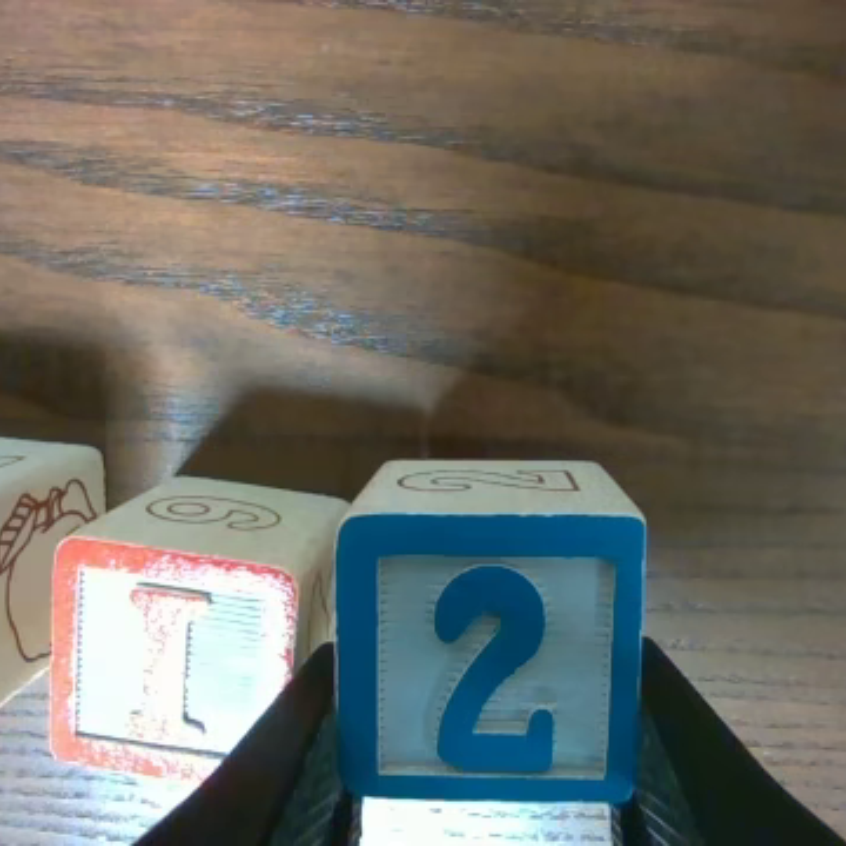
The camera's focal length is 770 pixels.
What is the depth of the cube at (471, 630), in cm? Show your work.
Actual size: about 3.1 cm
Edge pixels: (337, 630), (640, 630)
Size in pixels = 640 - 337 = 303 px
Distance = focal length * actual size / size in pixels = 770 * 3.1 / 303 = 7.9 cm
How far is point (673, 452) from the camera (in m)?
0.113
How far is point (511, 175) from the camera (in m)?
0.108
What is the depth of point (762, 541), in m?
0.114
